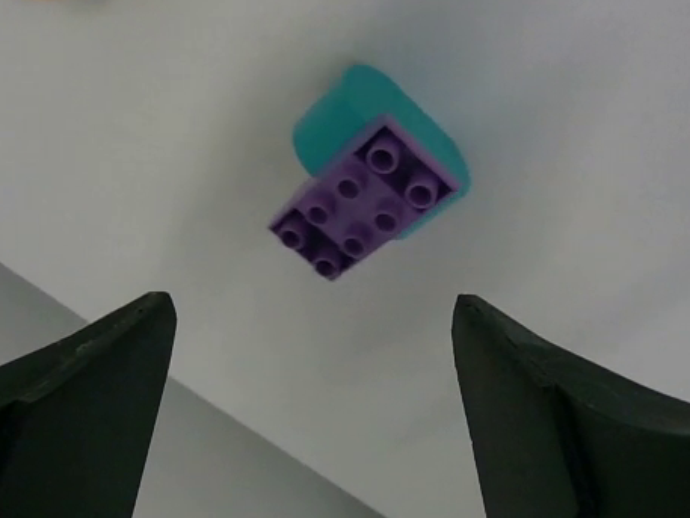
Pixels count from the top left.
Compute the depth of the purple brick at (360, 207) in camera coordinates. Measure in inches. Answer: 7.5in, roughly.
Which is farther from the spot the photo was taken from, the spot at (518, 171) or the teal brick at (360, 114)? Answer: The spot at (518, 171) is farther.
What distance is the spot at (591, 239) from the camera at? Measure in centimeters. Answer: Approximately 24.2cm.
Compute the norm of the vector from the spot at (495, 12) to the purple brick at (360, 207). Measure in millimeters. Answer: Close to 82mm.
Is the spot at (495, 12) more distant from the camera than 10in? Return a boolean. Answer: false
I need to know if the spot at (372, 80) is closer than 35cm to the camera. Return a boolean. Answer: true
